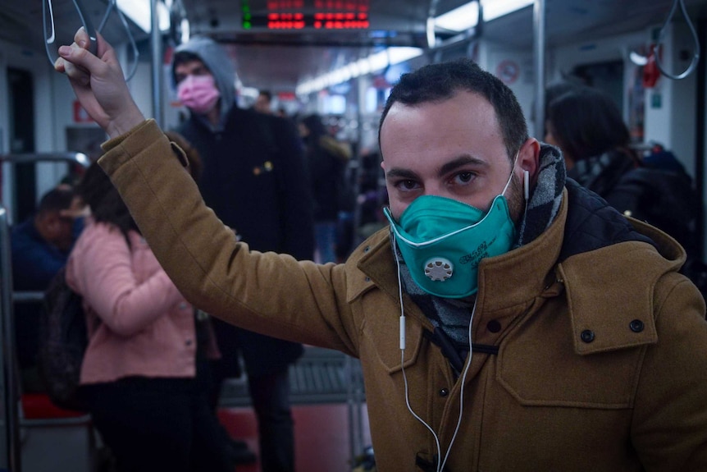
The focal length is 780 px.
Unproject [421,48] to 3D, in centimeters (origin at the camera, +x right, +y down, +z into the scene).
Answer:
(43, -117, 486)

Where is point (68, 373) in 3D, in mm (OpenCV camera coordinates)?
(-1002, 482, 2729)

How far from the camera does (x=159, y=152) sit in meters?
1.55

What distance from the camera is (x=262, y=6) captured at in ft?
14.9

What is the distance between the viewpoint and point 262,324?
1.66 m

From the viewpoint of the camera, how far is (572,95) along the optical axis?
2.88m

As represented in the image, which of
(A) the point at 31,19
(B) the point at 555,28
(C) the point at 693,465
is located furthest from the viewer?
(B) the point at 555,28

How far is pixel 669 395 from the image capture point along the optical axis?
50.4 inches

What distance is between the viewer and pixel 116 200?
2.76 metres

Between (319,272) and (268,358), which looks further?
(268,358)

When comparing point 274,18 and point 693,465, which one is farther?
point 274,18

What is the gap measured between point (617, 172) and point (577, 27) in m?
2.98

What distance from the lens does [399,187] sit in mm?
1482

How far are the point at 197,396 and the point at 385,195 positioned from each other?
4.87 m

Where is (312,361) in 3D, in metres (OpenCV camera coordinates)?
(-0.32, 0.98, 6.08)

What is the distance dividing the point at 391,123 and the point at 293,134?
2.01 meters

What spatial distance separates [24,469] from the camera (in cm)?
357

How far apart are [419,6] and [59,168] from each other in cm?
375

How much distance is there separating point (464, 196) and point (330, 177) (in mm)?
7308

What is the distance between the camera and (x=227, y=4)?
4441mm

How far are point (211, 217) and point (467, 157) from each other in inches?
22.1

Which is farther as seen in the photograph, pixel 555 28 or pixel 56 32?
pixel 555 28

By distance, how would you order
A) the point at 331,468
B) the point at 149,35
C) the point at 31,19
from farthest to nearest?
the point at 331,468, the point at 149,35, the point at 31,19
